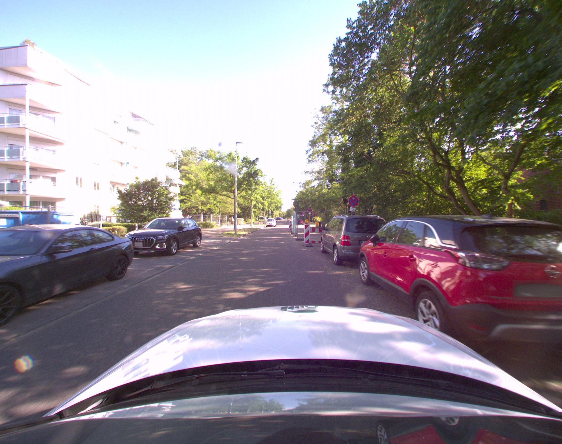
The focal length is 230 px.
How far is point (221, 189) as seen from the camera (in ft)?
77.8

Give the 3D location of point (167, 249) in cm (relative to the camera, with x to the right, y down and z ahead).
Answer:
(-456, 110, 979)

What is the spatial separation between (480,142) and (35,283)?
866cm

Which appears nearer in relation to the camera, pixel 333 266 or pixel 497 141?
pixel 497 141

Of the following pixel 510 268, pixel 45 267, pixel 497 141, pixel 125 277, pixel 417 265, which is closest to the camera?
pixel 510 268

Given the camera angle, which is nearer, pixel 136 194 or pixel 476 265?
pixel 476 265

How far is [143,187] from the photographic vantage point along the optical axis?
20.4 meters

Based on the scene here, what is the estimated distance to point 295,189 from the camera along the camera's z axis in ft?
95.4

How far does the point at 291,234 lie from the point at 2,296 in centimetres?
1826

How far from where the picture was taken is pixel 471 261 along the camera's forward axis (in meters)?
2.36

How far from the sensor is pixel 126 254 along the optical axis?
267 inches

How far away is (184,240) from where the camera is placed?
442 inches

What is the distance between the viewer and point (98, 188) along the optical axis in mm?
28766

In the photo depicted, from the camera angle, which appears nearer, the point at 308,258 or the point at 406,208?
the point at 308,258

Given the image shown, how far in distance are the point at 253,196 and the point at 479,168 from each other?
28078mm

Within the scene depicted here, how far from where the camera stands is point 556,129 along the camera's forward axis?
145 inches

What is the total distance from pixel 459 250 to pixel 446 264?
0.20m

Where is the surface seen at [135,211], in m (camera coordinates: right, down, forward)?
(-12.36, -0.91, 20.72)

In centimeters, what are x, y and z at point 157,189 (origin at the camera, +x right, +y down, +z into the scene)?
(-1052, -280, 2064)

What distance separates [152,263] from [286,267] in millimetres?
4924

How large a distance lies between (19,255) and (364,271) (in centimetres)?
652

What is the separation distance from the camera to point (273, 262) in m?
8.06

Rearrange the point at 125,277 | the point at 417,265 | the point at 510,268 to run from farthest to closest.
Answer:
the point at 125,277 → the point at 417,265 → the point at 510,268
